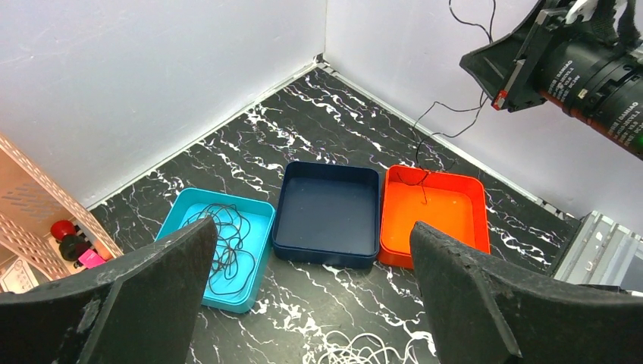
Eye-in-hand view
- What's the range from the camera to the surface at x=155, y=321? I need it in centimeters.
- roughly 9.4 cm
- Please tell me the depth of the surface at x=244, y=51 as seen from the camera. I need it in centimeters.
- roughly 73.4 cm
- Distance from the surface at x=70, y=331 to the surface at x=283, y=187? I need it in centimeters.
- roughly 57.9 cm
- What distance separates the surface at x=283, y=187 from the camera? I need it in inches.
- roughly 25.2 in
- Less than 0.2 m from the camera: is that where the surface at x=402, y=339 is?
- no
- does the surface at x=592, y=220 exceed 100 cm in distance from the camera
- no
